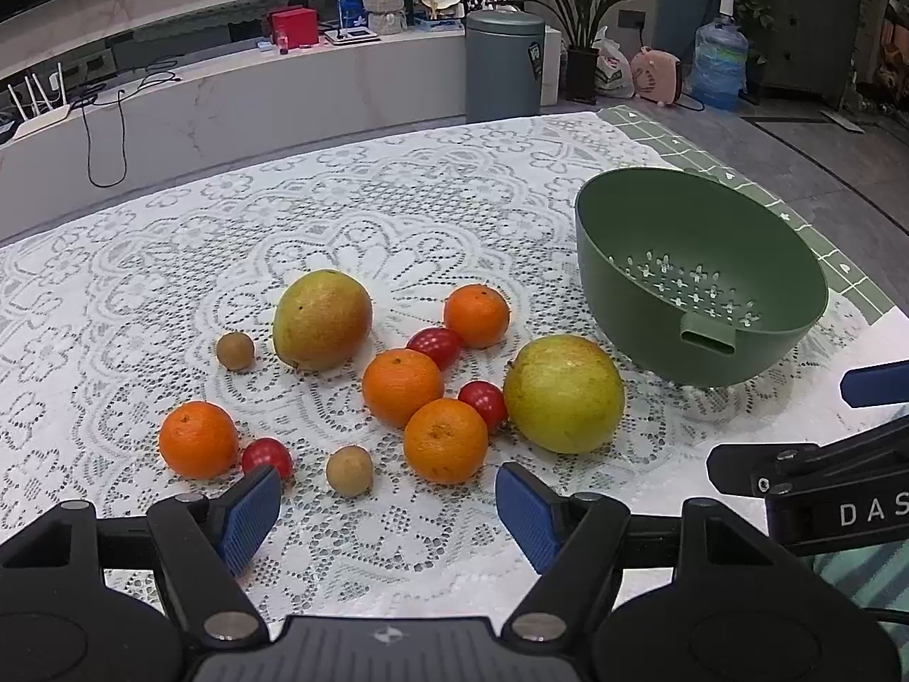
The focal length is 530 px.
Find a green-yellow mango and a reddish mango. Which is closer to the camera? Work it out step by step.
Green-yellow mango: pixel (564, 393), depth ≈ 25.7 cm
Reddish mango: pixel (322, 319), depth ≈ 31.6 cm
Depths: 25.7 < 31.6
Closer: green-yellow mango
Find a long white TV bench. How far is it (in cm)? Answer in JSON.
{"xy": [174, 112], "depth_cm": 138.6}
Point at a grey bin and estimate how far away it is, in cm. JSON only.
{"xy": [504, 67], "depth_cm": 141.3}
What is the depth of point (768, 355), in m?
0.26
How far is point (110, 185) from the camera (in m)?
1.45
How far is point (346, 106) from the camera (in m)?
1.57
